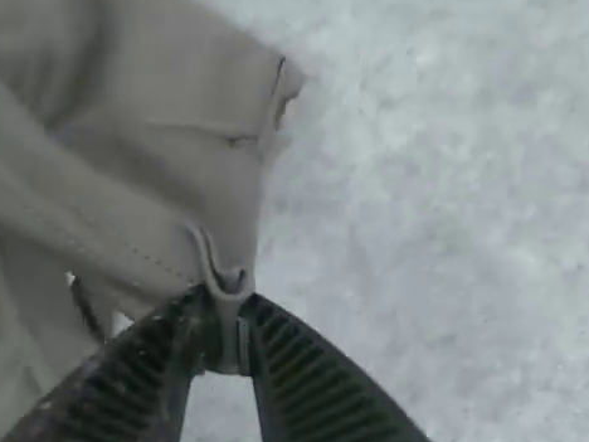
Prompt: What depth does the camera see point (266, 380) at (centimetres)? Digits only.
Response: 10.6

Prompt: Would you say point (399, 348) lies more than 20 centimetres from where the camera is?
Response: yes

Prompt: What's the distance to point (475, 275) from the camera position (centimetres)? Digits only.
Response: 27.6

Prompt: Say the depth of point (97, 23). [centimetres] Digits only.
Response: 18.8

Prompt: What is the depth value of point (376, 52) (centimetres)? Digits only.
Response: 23.9

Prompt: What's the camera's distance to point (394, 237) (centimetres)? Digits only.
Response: 25.6

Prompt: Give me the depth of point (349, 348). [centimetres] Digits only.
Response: 25.7

